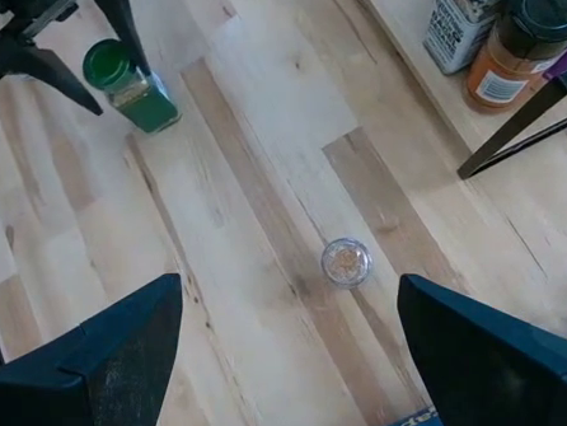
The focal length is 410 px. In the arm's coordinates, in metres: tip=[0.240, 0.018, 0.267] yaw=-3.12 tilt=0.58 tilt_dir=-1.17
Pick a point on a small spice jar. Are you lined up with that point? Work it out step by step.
Small spice jar: pixel (548, 15)
Where the gripper would land: (338, 293)
Gap right in the picture ≈ 0.128 m
Gap up in the picture ≈ 0.154 m
Picture right, in the arm's axes = (cos(yaw), sin(yaw)) = (cos(-3.12), sin(-3.12)) = (-1.000, -0.022)
Picture up, in the arm's axes = (-sin(yaw), cos(yaw)) = (0.022, -1.000)
Move = gap right * picture right + gap up * picture up = 0.128 * (-1.000, -0.022) + 0.154 * (0.022, -1.000) = (-0.125, -0.157) m
Target = tip + move = (0.240, 0.018) + (-0.125, -0.157) = (0.115, -0.139) m
Length of the move = sqrt((-0.125)^2 + (-0.157)^2) = 0.201 m
Lined up (within 0.02 m)? 0.201 >= 0.02, so no
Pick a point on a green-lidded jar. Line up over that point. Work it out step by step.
Green-lidded jar: pixel (134, 90)
Where the gripper would land: (338, 293)
Gap right in the picture ≈ -0.169 m
Gap up in the picture ≈ 0.177 m
Picture right, in the arm's axes = (cos(yaw), sin(yaw)) = (cos(-3.12), sin(-3.12)) = (-1.000, -0.022)
Picture up, in the arm's axes = (-sin(yaw), cos(yaw)) = (0.022, -1.000)
Move = gap right * picture right + gap up * picture up = -0.169 * (-1.000, -0.022) + 0.177 * (0.022, -1.000) = (0.173, -0.173) m
Target = tip + move = (0.240, 0.018) + (0.173, -0.173) = (0.413, -0.155) m
Length of the move = sqrt(0.173^2 + (-0.173)^2) = 0.245 m
Lined up before moving (within 0.02 m)? 0.245 >= 0.02, so no
